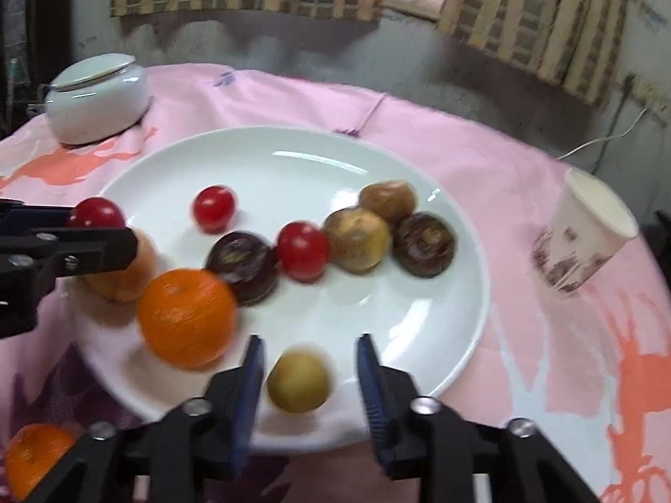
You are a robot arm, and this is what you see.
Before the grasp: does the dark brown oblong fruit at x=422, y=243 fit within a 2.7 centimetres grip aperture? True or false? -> false
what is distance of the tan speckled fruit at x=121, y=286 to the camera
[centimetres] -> 14.9 centimetres
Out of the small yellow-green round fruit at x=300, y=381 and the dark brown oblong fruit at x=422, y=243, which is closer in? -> the small yellow-green round fruit
